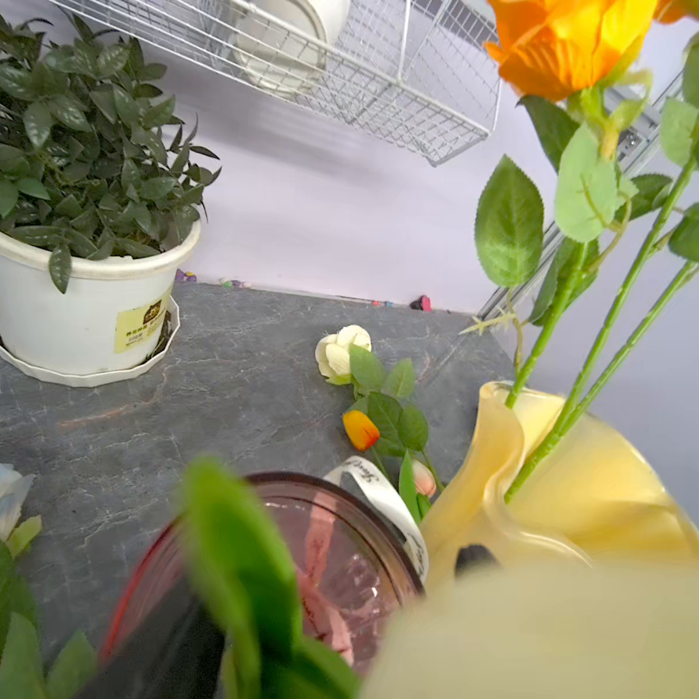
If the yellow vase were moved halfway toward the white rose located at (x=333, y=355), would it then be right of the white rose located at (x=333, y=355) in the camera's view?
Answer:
yes
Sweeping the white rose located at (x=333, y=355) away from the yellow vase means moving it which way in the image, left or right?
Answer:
left
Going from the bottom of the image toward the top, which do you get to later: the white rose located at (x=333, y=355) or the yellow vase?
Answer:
the white rose
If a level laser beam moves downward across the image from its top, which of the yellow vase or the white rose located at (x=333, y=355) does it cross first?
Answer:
the white rose
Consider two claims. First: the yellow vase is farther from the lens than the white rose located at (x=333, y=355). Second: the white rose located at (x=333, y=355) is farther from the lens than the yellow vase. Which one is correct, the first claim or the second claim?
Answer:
the second claim
